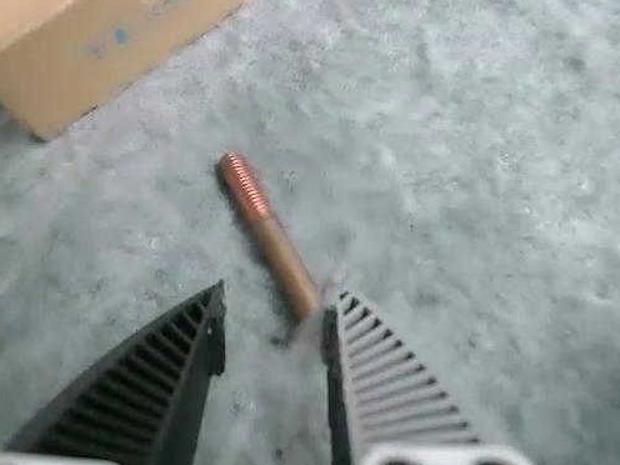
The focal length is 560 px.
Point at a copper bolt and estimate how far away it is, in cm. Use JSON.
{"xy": [268, 236], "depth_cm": 18.8}
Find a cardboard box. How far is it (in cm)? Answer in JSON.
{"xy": [108, 24], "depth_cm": 19.0}
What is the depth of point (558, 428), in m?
0.161
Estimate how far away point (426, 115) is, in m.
0.198
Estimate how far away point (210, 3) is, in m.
0.212
